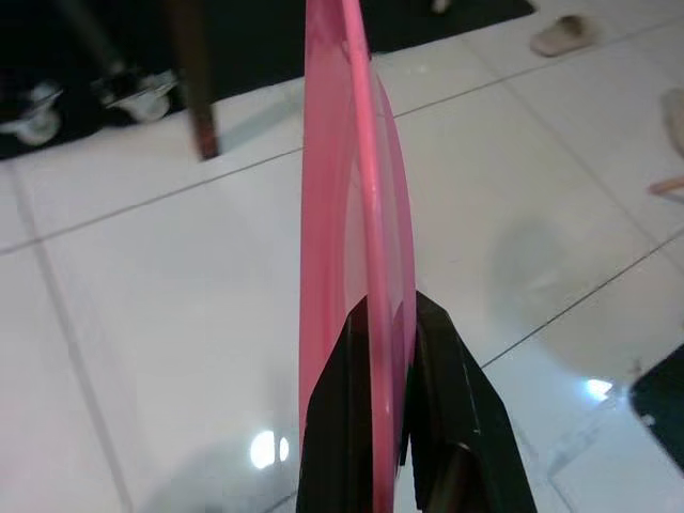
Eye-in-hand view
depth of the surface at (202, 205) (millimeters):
813
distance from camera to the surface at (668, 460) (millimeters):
711
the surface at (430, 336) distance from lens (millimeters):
81
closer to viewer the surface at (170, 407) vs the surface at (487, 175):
surface at (170, 407)
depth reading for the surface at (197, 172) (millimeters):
845
